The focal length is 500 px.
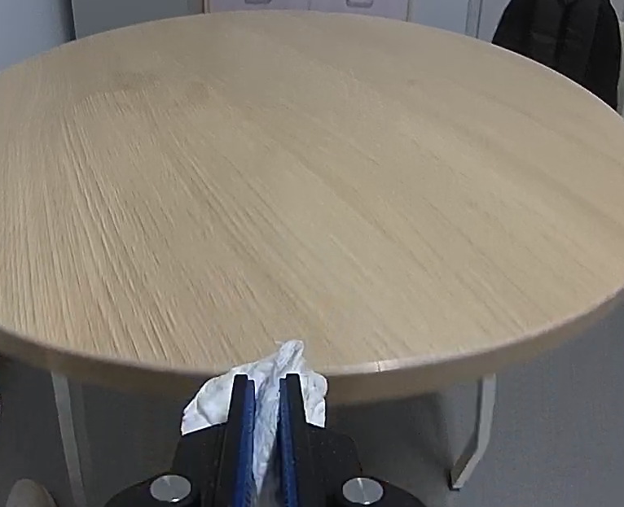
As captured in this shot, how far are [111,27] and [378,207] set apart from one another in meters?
1.446

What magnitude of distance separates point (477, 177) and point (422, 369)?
0.624 ft

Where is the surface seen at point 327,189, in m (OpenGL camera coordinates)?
(0.010, 0.042, -0.324)

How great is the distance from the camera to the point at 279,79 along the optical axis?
514 mm

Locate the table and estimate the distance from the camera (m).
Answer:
(275, 195), 0.316 m

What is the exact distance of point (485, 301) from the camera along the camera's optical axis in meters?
0.243

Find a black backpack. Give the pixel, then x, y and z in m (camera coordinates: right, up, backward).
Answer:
(560, 24), at (0.589, 0.533, -0.985)

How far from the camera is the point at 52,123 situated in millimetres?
419

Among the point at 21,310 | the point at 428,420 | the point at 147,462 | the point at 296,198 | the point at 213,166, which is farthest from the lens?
the point at 428,420

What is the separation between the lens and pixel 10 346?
0.214 meters

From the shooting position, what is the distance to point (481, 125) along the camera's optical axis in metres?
0.436

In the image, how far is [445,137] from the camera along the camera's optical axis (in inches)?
15.96

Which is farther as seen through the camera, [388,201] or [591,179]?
[591,179]

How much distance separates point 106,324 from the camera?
21.8 centimetres

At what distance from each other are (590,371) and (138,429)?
3.683ft

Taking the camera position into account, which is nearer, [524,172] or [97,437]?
[524,172]

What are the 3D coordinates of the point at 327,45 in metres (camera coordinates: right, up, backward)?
(0.024, 0.283, -0.644)

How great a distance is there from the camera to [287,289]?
0.245 metres

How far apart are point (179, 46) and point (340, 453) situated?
2.156 feet

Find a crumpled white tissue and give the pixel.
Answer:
[259,391]
